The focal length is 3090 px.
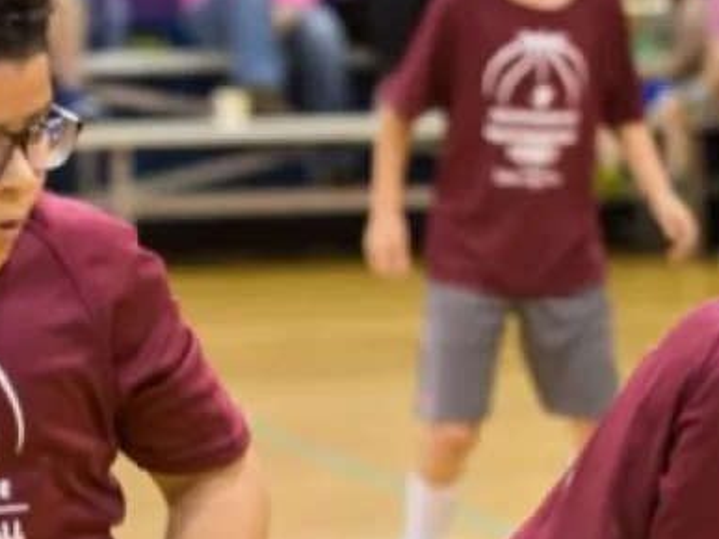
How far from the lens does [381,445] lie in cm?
886

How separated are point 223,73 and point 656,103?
1916 mm

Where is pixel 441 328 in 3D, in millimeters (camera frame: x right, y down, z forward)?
(173, 124, 6558)

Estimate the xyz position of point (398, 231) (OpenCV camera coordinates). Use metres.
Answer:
(0.08, -0.08, 6.54)

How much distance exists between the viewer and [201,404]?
320cm

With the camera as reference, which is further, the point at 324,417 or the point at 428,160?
the point at 428,160

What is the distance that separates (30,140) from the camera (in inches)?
119

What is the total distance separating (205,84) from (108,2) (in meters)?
0.60

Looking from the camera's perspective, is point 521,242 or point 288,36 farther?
point 288,36

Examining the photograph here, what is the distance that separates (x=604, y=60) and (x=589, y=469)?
10.7ft

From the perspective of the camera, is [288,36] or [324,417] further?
[288,36]

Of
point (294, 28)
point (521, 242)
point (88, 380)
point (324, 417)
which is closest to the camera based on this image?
point (88, 380)

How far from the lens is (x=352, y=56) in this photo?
1362 centimetres

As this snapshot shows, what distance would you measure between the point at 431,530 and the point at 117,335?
339 cm

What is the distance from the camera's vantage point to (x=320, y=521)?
25.5 feet

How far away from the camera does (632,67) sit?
6663mm

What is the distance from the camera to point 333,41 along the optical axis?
43.1 feet

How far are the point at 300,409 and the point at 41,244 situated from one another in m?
6.32

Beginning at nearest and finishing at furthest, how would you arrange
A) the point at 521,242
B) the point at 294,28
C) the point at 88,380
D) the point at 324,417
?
the point at 88,380
the point at 521,242
the point at 324,417
the point at 294,28

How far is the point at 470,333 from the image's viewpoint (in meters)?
6.54

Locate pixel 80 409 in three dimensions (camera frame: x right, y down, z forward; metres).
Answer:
(-0.28, 0.14, 3.13)

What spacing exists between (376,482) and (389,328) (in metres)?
3.04

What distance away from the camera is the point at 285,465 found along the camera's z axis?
8535 mm
